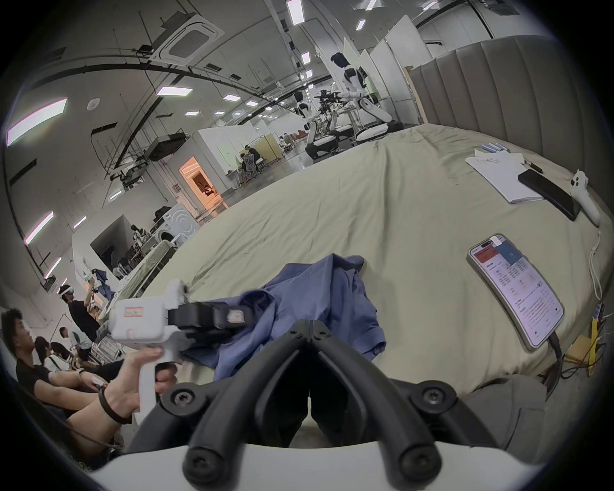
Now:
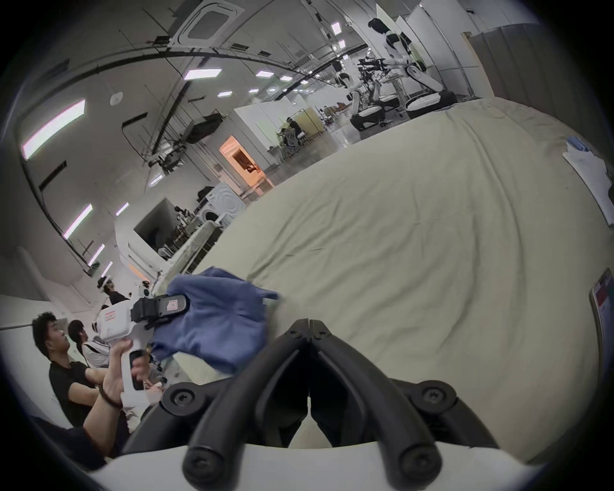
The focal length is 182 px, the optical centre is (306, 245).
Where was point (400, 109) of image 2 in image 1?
[353, 138]
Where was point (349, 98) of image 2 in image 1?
[306, 127]
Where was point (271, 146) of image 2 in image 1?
[229, 170]
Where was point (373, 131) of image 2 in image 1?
[322, 159]
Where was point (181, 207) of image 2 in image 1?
[138, 226]
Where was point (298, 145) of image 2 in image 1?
[256, 171]
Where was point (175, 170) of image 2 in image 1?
[135, 187]
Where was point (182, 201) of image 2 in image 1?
[138, 220]
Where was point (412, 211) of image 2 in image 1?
[314, 220]
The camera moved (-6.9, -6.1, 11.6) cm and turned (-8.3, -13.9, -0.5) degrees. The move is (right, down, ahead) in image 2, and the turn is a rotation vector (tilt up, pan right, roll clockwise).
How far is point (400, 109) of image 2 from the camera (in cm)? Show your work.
Same point in image 1: (353, 138)
Lens distortion: too large to triangulate
Depth by eye ≈ 295.5 cm
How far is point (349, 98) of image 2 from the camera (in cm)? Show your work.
Same point in image 1: (306, 127)
Lens distortion: too large to triangulate
Depth by eye ≈ 288.6 cm
